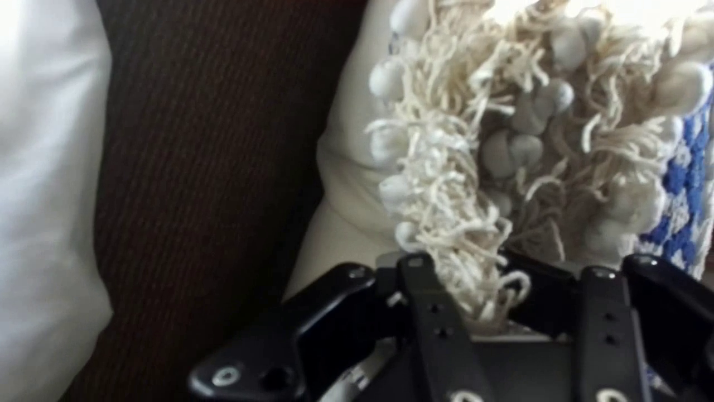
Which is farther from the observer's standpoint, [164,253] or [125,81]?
[164,253]

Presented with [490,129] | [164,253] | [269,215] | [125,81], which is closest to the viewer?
[490,129]

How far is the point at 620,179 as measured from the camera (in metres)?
0.13

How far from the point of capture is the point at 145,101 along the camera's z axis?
0.16 meters

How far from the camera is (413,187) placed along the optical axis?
12.6 centimetres

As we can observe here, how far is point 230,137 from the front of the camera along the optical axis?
0.624 feet

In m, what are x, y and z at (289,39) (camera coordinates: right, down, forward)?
(-0.034, -0.077, 0.194)

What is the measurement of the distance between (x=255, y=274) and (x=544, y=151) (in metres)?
0.17

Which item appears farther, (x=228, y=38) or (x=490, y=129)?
(x=228, y=38)

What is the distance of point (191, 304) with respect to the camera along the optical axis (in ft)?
0.67

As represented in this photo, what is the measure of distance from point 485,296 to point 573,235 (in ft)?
0.15

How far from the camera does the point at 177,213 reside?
0.605 feet

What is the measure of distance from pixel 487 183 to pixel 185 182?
0.13m

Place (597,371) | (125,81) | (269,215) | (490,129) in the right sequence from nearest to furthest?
(597,371)
(490,129)
(125,81)
(269,215)

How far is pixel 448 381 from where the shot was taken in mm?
73

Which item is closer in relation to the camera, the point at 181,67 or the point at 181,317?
the point at 181,67

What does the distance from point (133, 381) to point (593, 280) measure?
20.0 centimetres

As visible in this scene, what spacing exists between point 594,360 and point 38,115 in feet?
0.51

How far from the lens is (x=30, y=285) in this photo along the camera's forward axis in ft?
0.40

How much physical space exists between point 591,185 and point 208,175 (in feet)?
0.51

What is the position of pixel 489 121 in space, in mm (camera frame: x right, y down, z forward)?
(39, -25, 125)

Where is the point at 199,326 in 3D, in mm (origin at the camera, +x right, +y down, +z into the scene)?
(-84, 65, 213)

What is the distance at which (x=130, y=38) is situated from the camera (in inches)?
5.85
